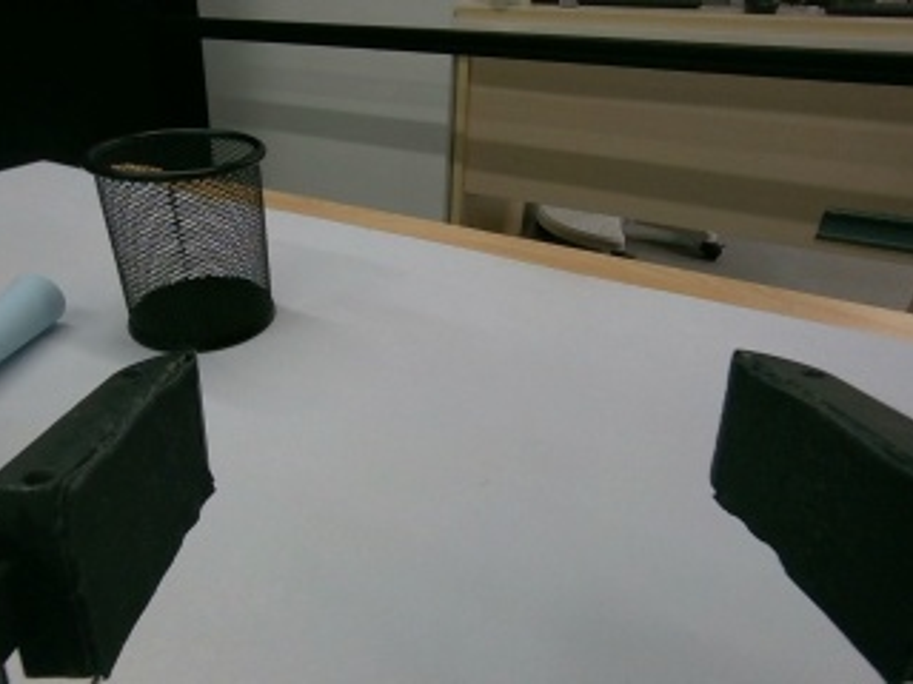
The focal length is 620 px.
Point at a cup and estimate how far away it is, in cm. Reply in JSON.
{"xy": [175, 178], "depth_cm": 28.1}
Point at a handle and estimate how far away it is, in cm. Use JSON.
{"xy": [24, 309], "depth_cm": 32.8}
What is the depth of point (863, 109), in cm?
109.5
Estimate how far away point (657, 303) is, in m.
0.387
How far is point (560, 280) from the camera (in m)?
0.413
